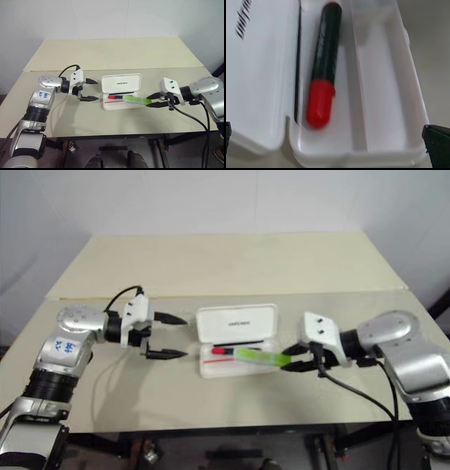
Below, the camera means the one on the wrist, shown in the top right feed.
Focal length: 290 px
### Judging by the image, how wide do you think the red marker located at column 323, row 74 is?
1.6 cm

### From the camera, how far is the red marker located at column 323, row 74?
19.7 cm

